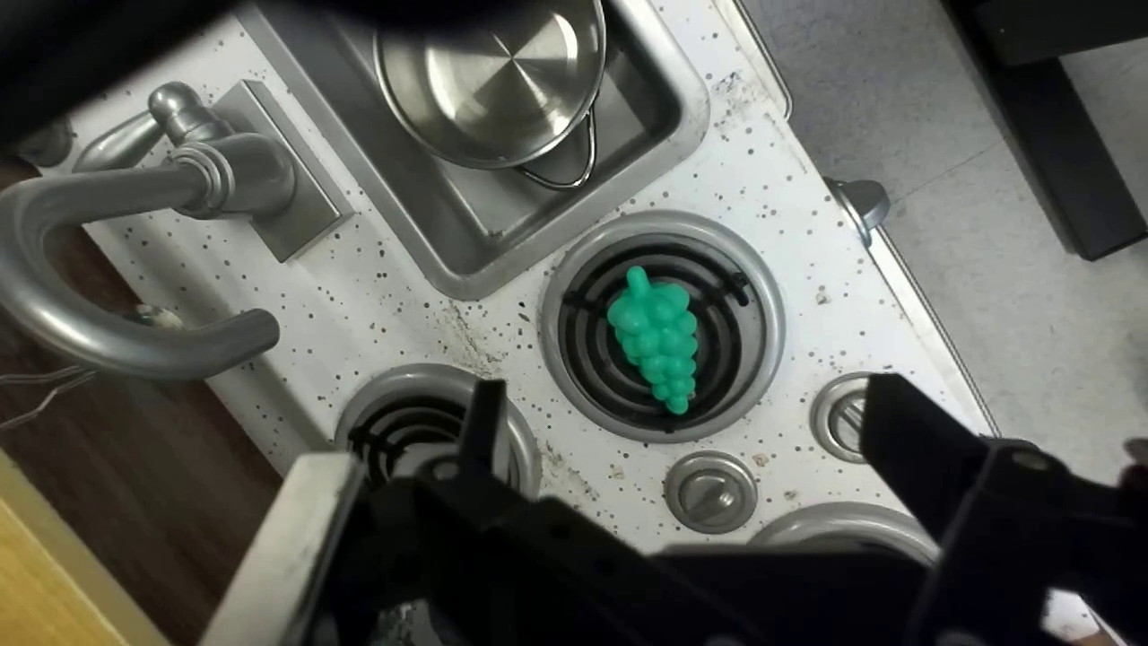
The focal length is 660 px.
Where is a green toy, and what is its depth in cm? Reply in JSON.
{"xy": [658, 336], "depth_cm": 33.1}
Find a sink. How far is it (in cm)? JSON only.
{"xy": [574, 213], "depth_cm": 37.3}
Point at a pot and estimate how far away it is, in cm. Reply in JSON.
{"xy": [489, 86], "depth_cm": 38.1}
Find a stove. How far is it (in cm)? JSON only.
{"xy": [813, 251], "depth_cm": 35.7}
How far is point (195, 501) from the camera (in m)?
0.398
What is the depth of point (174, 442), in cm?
40.5
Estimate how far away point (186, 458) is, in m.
0.406
